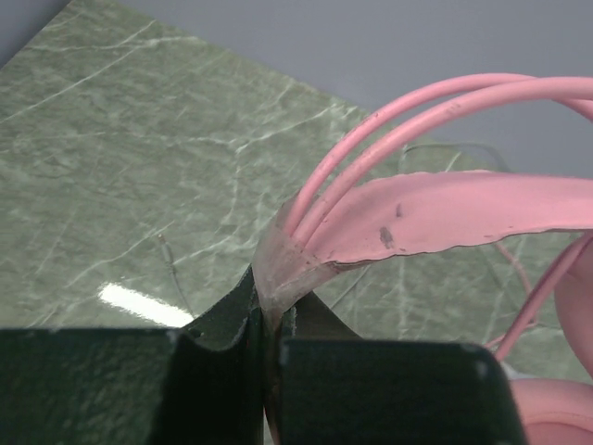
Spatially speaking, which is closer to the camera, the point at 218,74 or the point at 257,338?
the point at 257,338

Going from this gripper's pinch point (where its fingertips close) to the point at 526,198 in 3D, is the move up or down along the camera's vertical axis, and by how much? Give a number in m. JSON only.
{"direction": "up", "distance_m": 0.025}

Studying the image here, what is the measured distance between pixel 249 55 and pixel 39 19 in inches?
11.67

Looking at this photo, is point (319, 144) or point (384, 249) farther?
point (319, 144)

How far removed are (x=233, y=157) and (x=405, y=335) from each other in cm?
31.5

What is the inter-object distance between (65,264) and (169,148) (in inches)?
7.24

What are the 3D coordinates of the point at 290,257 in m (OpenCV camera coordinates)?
(-0.001, 0.009, 0.101)

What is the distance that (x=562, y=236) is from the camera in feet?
1.787

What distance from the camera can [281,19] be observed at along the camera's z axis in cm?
48.6

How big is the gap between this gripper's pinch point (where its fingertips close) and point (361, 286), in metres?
0.320

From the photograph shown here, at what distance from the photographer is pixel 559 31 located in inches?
15.16

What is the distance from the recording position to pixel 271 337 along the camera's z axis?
8.1 cm

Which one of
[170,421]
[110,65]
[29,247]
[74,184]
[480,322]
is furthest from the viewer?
[110,65]

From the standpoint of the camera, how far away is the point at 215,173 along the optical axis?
0.470 meters

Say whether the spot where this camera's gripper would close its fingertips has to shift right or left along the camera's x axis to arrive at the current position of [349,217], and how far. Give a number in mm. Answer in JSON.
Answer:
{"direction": "right", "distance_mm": 22}

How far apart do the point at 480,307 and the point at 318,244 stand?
0.452 m

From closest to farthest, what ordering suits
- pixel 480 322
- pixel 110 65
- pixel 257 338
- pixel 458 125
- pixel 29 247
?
pixel 257 338, pixel 29 247, pixel 480 322, pixel 110 65, pixel 458 125

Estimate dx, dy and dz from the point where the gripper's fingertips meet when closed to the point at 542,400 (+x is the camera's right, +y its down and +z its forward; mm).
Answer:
(126, 67, 25)

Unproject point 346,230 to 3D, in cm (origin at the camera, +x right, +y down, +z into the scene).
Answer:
(1.4, 0.2, 10.2)

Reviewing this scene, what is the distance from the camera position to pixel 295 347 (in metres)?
0.035

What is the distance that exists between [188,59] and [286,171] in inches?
8.97

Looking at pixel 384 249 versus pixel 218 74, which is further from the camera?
pixel 218 74

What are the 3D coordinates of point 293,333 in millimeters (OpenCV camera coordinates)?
(0, 23, 78)

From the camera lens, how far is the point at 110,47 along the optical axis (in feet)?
1.680

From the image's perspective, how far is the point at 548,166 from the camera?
544mm

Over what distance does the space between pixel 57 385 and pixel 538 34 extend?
515mm

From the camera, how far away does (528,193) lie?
0.329 feet
